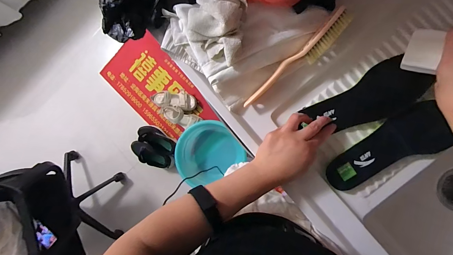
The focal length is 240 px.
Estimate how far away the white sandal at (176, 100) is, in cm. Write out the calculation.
Edges: (150, 97), (197, 103)
True span parallel to the image plane ≈ 27.1 cm
Span in the image = sqrt((197 - 150)^2 + (103 - 97)^2) = 47 px
Distance from the camera = focal length * true span / span in the image = 240 * 27.1 / 47 = 138.4 cm
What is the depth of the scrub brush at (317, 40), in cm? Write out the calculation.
Edges: (244, 107), (346, 8)
True span parallel to the image plane ≈ 24.9 cm
Span in the image = sqrt((346 - 244)^2 + (107 - 8)^2) = 142 px
Distance from the camera = focal length * true span / span in the image = 240 * 24.9 / 142 = 42.1 cm
